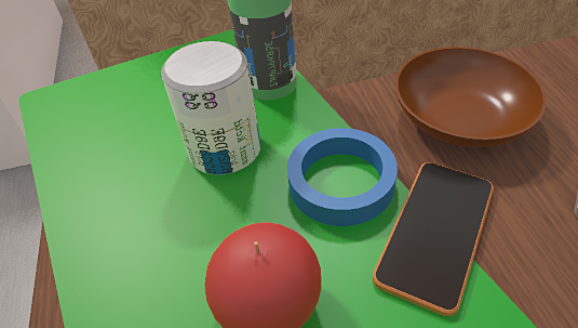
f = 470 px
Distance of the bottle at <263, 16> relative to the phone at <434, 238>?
approx 26.8 centimetres
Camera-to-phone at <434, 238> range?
The phone at <434, 238> sits about 39.0 centimetres away.
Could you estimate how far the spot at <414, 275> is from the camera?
Estimated at 36.9 centimetres.
